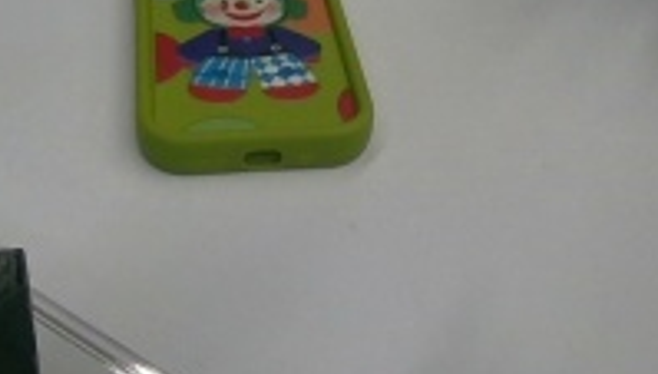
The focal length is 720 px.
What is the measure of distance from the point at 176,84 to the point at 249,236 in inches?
2.34

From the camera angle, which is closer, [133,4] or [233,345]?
[233,345]

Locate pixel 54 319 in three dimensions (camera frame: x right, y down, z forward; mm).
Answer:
(-72, 35, 185)

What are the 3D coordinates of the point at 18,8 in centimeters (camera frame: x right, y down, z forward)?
(-11.7, -6.7, 27.2)

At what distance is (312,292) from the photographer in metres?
0.200

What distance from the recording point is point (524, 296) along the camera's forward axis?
0.207 meters

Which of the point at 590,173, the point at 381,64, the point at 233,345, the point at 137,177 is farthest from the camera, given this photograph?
the point at 381,64

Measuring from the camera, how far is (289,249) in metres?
0.209

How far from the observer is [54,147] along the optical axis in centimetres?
22.6

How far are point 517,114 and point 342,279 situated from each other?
10.0 centimetres

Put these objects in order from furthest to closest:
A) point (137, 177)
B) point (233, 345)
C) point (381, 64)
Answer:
point (381, 64) > point (137, 177) > point (233, 345)

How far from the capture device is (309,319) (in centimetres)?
19.4

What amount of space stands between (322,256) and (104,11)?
0.451ft

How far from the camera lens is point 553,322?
0.202 metres

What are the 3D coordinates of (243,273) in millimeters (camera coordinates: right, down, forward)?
(-24, 24, 201)

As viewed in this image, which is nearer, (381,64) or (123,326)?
(123,326)

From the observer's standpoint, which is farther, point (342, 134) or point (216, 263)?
point (342, 134)

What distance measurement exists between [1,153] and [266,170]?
0.269 ft

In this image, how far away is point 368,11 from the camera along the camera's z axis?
294mm

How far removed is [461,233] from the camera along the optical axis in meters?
0.221

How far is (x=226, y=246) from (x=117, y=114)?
66 millimetres

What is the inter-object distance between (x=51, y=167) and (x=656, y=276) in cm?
18.8

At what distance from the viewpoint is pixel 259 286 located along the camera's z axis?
0.199m
